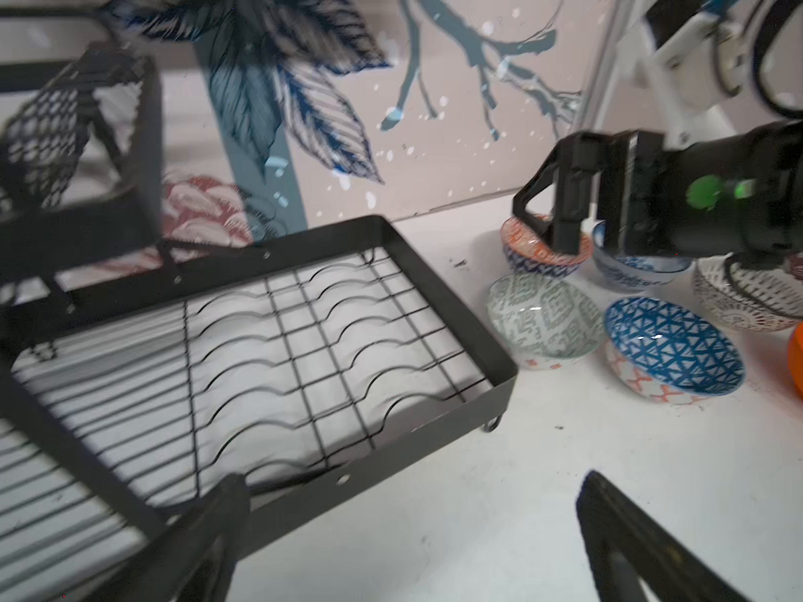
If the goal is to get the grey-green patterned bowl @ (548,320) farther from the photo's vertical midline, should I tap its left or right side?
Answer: Left
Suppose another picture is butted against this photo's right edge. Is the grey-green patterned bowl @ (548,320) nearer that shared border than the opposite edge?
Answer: Yes
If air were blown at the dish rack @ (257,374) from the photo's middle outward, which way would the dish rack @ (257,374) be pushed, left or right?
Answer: Left
